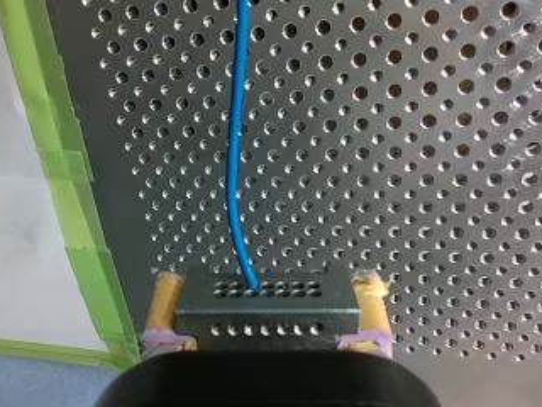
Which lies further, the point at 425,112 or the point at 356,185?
the point at 356,185

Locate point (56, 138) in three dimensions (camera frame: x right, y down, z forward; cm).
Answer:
(-16.1, -4.9, 38.4)

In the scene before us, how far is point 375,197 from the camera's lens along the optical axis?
13.78 inches

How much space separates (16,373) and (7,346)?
1.66 inches

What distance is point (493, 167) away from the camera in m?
0.319

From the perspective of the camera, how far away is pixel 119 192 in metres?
0.398

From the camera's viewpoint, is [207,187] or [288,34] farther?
[207,187]

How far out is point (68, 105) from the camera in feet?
1.207

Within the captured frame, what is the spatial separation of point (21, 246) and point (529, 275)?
41.1cm

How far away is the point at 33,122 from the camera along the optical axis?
0.382 metres

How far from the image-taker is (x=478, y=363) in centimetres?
39.6

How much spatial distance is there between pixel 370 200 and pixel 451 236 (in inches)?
2.37

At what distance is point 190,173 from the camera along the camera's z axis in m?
0.374

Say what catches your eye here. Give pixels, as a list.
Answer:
- blue cable (234, 144)
- connector (266, 309)

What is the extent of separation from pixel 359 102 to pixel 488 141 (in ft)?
0.264

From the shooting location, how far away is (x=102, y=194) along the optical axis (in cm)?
40.3

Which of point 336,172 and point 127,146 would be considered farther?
point 127,146

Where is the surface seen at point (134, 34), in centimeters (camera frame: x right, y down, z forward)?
(-8.8, -10.8, 33.0)
